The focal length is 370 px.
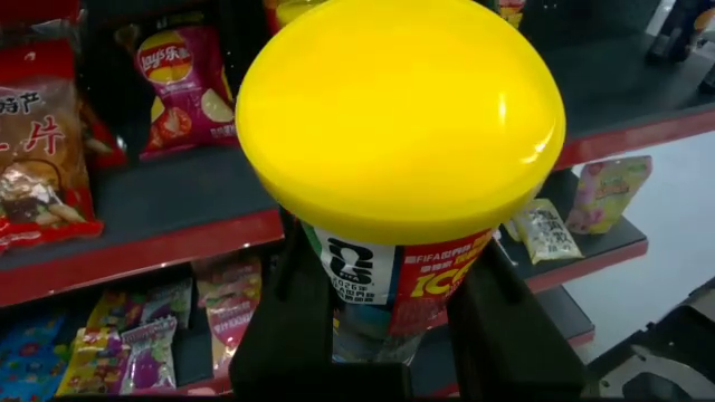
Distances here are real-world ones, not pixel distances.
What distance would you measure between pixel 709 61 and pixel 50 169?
1129 millimetres

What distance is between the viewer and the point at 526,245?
3.014ft

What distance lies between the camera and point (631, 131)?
0.54m

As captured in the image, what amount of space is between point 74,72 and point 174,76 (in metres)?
0.12

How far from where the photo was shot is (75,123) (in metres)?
0.47

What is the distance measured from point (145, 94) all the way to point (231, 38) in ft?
0.58

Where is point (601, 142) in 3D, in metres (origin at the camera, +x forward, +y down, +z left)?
(0.536, -0.102, -0.365)

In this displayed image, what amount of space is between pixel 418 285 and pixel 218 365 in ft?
2.52

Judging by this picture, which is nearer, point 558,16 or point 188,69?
point 188,69

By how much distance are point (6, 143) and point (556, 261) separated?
1040 millimetres

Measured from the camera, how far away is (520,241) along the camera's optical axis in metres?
0.93

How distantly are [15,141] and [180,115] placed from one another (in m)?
0.18

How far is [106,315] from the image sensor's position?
2.592 ft

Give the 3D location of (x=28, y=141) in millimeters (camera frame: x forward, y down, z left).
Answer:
(422, -82, 388)

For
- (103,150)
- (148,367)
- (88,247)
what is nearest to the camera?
(88,247)

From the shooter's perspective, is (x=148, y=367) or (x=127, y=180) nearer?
(x=127, y=180)

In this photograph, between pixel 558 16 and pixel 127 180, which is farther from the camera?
pixel 558 16

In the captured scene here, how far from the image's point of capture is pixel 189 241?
42.8 cm

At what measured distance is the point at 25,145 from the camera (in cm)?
42.0

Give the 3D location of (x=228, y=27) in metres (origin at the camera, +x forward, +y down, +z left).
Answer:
(0.576, -0.295, 0.207)

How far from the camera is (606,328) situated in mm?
1277

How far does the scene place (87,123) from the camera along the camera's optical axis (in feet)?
1.69

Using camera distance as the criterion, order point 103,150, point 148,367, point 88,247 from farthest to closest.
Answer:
point 148,367
point 103,150
point 88,247
